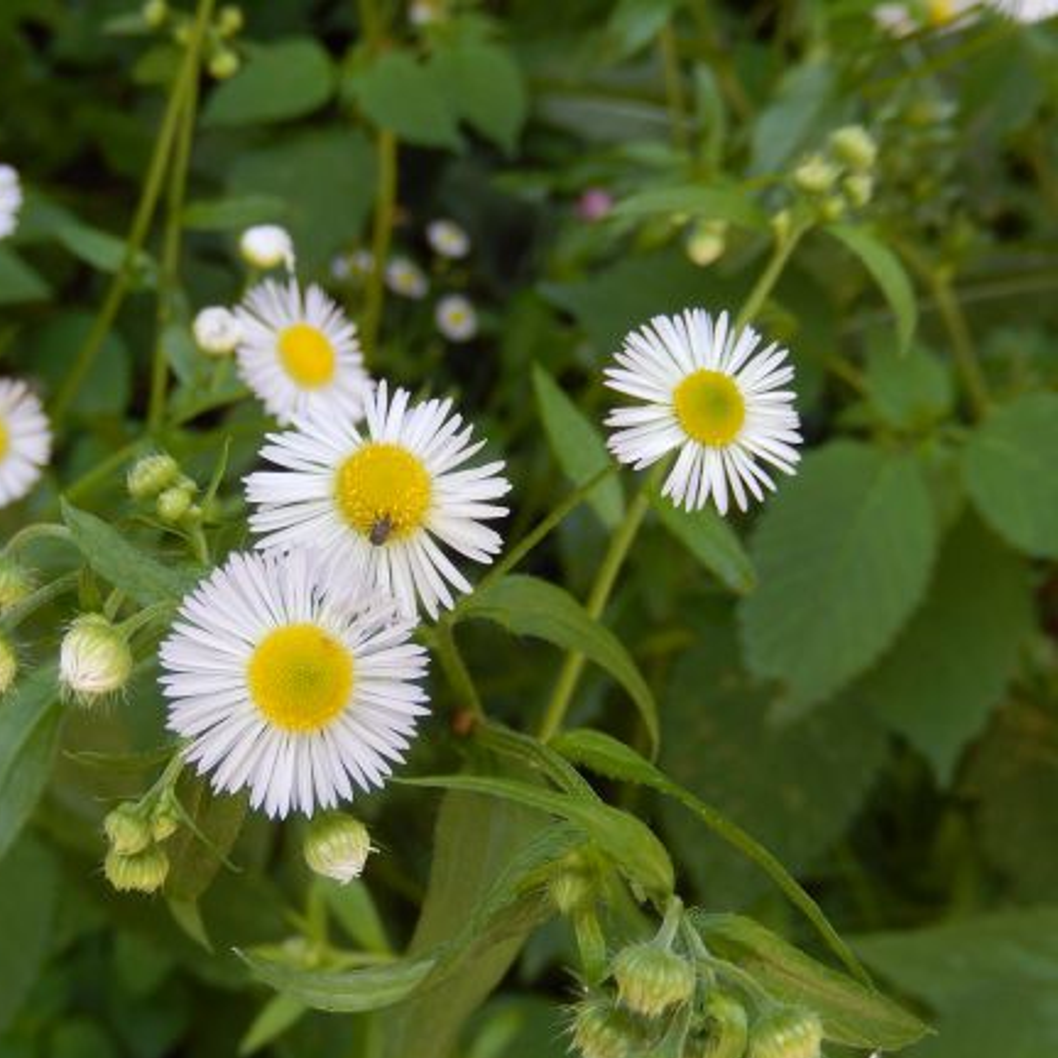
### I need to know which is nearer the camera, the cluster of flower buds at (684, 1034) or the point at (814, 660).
The cluster of flower buds at (684, 1034).

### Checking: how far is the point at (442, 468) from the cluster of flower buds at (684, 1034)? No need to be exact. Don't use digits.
Five centimetres.

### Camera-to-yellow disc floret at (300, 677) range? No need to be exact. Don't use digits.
Seventeen centimetres.

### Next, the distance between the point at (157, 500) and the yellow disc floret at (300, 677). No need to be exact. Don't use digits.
Two centimetres.

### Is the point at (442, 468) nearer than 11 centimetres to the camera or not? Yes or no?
No.

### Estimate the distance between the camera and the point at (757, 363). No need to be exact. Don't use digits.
Seventeen centimetres.

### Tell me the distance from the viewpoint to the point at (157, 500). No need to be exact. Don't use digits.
Seventeen centimetres.

